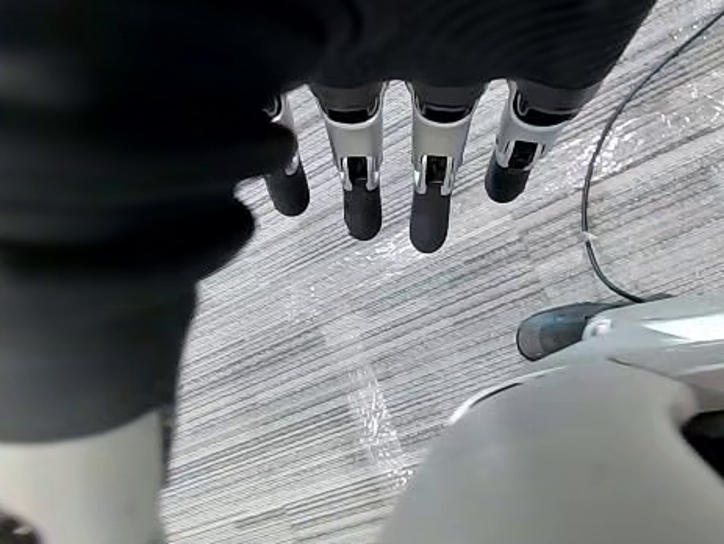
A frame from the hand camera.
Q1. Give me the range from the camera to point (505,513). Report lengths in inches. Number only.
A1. 3.1

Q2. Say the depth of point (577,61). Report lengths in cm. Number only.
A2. 7.4

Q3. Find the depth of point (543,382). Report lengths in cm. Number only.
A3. 12.0

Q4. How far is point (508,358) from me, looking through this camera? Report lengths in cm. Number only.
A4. 55.8

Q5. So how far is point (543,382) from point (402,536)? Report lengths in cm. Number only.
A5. 5.8

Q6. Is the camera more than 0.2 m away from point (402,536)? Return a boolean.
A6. false

